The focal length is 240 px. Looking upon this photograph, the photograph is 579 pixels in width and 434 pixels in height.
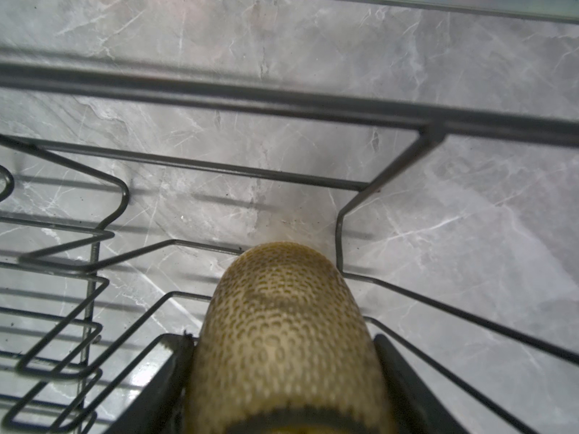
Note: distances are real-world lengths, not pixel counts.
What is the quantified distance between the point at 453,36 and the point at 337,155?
0.345ft

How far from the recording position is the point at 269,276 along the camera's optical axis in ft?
0.280

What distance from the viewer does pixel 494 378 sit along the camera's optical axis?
0.558 feet

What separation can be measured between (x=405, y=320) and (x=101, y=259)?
0.684ft

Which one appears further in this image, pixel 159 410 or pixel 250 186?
pixel 250 186

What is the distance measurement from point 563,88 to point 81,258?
1.110 feet

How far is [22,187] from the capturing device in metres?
0.160

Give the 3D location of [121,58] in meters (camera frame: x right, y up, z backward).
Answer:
(-0.113, 0.100, -0.157)

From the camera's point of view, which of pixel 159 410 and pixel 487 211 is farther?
pixel 487 211

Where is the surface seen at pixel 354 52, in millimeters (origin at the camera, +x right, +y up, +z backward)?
(43, 102, -159)

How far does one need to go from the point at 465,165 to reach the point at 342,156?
8.1 cm

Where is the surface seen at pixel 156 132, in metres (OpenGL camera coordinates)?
(-0.089, 0.053, -0.159)

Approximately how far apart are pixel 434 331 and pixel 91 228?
0.241 metres

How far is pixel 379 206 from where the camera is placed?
164 millimetres

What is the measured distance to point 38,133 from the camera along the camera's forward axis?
15.9 cm

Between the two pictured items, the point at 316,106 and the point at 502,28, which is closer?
the point at 316,106

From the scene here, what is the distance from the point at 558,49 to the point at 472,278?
0.496 feet

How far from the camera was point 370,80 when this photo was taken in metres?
0.160

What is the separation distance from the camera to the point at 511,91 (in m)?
0.161

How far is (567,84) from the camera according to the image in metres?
0.161

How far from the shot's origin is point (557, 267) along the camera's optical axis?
16.7cm
